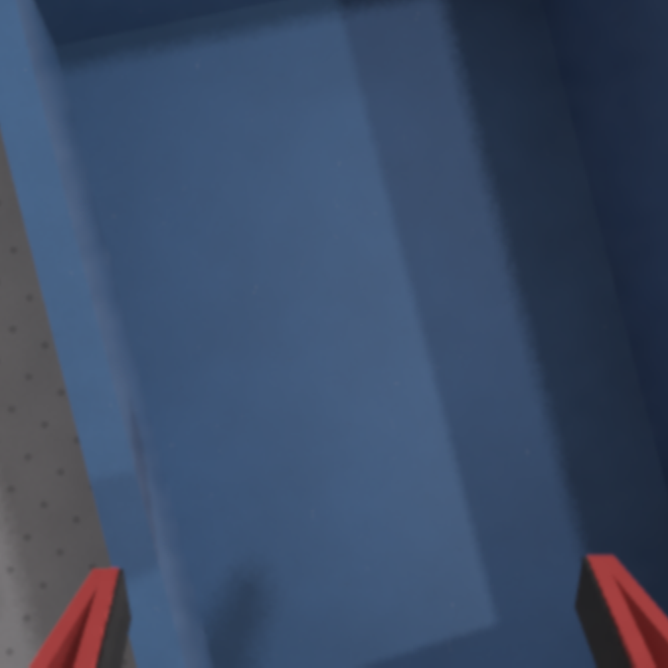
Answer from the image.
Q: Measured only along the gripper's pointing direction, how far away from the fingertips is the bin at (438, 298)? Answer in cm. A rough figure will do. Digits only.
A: 11
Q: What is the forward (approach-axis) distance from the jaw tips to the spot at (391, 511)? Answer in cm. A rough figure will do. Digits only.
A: 8
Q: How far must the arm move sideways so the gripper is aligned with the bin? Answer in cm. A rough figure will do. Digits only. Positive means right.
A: 3
